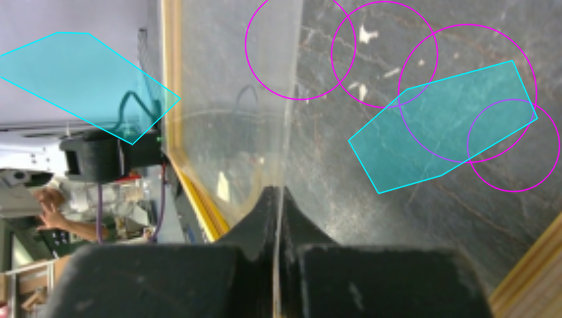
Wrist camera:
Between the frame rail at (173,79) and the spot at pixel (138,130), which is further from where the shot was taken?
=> spot at pixel (138,130)
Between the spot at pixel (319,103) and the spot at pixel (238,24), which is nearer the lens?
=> spot at pixel (319,103)
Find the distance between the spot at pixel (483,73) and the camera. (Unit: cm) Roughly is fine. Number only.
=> 9
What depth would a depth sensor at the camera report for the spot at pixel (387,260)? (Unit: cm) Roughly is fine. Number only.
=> 3
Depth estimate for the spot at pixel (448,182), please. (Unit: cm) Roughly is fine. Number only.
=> 11
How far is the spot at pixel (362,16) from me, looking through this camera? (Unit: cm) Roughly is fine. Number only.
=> 13
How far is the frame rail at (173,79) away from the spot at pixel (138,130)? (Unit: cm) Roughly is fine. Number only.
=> 47
